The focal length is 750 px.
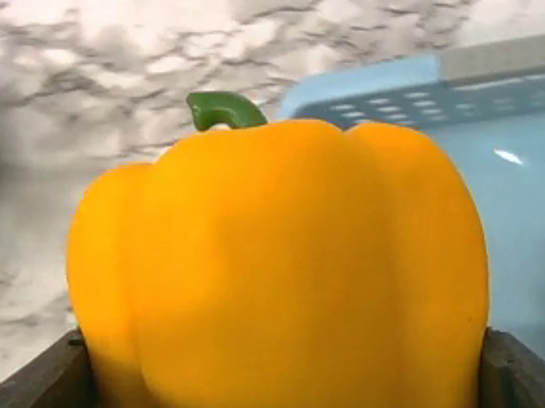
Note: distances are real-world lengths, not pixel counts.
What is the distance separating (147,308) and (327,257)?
1.17 inches

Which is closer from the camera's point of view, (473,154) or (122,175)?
(122,175)

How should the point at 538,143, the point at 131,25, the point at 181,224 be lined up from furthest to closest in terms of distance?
the point at 131,25, the point at 538,143, the point at 181,224

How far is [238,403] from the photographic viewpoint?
115 mm

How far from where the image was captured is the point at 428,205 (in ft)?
0.405

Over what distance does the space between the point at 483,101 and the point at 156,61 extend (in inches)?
7.22

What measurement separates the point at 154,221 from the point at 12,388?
0.033m

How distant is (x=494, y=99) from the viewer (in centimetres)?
29.6

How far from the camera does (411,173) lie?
4.88 inches

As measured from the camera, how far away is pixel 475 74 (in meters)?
0.261

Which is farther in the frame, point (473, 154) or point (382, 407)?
point (473, 154)

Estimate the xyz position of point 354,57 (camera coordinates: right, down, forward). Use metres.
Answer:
(0.040, -0.071, 0.364)

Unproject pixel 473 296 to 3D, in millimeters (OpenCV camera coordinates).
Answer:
(35, 16, 125)

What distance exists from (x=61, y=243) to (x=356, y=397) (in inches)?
13.24

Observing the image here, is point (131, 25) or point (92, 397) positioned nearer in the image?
point (92, 397)

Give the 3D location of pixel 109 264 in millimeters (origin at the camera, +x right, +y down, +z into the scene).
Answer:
(-27, 10, 126)

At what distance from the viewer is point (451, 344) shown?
0.401 feet

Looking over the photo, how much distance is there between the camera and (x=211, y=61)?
0.392 m

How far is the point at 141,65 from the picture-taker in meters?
0.408

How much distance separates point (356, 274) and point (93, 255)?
1.76 inches

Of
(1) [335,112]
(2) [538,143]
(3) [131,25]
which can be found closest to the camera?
(1) [335,112]

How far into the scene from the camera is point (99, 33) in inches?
16.44

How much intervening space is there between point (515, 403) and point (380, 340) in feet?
0.077
